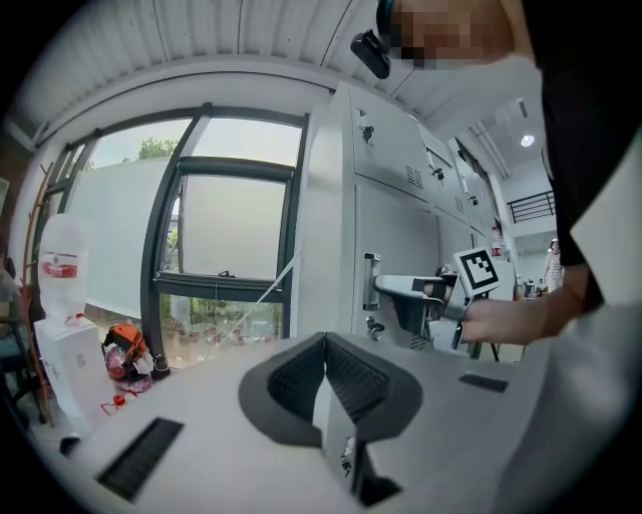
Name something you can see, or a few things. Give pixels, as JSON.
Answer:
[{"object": "handle", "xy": [373, 281]}]

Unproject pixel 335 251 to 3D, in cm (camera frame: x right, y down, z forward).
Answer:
(2.6, -1.2, 29.5)

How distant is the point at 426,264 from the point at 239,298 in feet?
3.030

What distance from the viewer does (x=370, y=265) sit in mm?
289

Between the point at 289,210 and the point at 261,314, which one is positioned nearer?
the point at 289,210

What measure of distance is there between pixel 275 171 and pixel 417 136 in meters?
0.887

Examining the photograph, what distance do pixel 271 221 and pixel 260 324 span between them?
0.814 meters

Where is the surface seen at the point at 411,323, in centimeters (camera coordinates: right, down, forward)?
(15.8, 11.7, 23.4)

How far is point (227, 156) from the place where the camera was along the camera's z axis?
939 mm

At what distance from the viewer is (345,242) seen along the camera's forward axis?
278 millimetres

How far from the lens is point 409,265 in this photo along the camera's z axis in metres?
0.324

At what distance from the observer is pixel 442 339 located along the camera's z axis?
6.31 inches

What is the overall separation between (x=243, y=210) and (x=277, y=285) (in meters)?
0.607

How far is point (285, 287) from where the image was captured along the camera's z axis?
0.894m

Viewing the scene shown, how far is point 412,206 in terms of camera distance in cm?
35.3

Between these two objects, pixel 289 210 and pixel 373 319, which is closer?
pixel 373 319

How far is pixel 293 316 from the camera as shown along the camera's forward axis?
84.6cm

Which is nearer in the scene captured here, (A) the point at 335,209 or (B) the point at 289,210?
(A) the point at 335,209
